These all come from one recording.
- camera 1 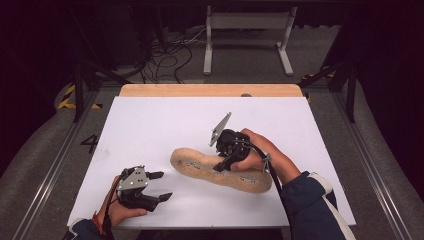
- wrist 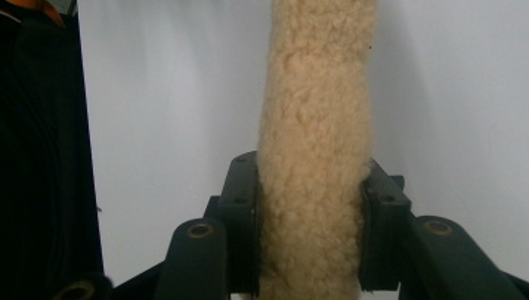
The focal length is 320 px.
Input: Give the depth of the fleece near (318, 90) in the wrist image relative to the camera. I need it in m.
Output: Roughly 0.086 metres.
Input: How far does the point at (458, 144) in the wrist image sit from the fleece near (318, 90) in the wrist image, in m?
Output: Roughly 0.154 metres.
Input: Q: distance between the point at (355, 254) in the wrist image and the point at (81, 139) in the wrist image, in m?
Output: Roughly 0.272 metres.
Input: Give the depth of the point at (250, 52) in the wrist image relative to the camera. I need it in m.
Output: Roughly 0.220 metres.
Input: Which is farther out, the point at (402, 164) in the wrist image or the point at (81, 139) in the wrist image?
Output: The point at (81, 139) in the wrist image.
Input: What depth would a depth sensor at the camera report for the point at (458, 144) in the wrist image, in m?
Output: Roughly 0.196 metres.
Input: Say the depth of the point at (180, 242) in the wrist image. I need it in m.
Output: Roughly 0.066 metres.
